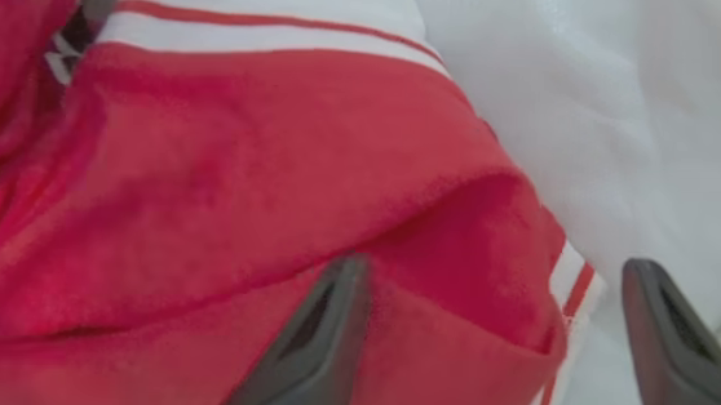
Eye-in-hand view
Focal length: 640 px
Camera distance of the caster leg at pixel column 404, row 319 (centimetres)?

Not in this picture.

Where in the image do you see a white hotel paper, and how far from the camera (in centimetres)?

No white hotel paper visible.

